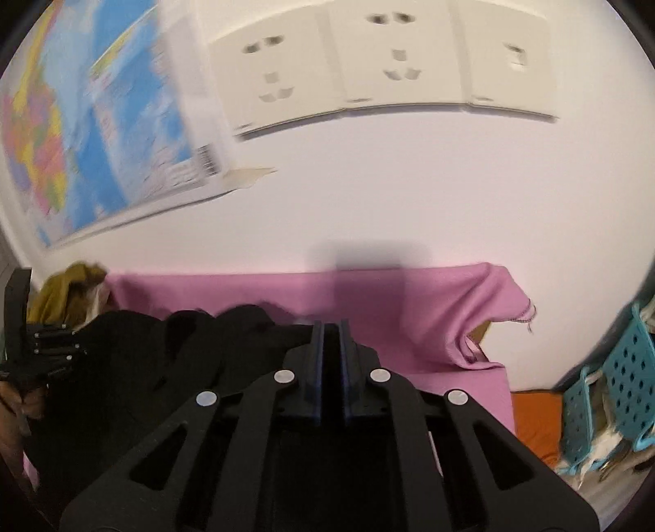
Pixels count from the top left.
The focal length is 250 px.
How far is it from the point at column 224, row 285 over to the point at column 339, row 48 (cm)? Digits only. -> 26.8
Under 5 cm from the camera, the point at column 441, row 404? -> no
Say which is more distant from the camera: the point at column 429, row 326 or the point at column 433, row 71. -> point at column 429, row 326
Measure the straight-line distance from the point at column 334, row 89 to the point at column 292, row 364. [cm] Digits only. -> 17.4
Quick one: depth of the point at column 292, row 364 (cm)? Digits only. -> 8.7
